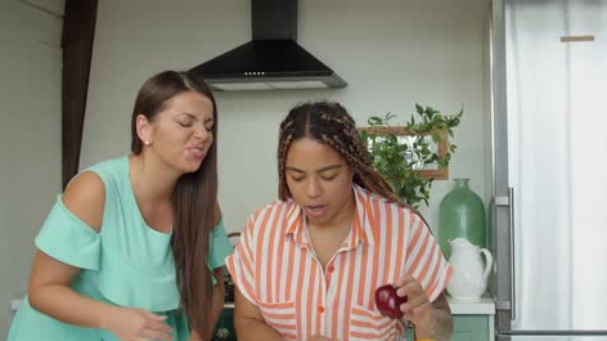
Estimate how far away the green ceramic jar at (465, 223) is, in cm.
395.3
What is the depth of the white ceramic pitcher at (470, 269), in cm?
360.9
